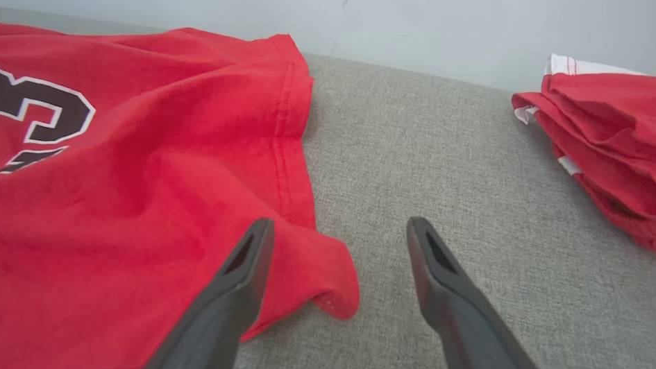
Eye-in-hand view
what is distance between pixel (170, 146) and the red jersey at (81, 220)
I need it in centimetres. about 5.1 centimeters
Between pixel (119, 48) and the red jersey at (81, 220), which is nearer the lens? the red jersey at (81, 220)
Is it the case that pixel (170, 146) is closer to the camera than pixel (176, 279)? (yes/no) no
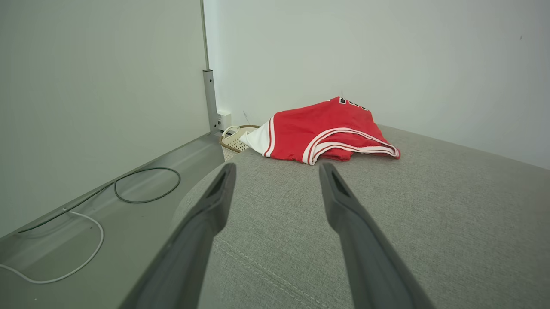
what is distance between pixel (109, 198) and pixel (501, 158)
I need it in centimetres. about 105.1 centimeters
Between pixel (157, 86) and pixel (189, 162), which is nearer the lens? pixel (157, 86)
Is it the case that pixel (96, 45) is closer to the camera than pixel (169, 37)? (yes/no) yes
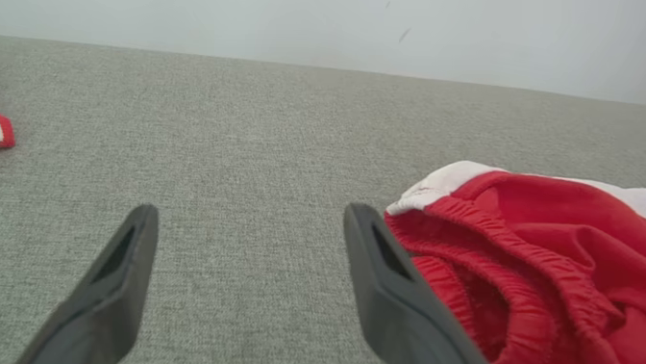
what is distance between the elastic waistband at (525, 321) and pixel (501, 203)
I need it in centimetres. about 6.6 centimeters
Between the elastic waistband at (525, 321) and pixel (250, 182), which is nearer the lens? the elastic waistband at (525, 321)
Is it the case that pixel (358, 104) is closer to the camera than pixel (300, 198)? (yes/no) no
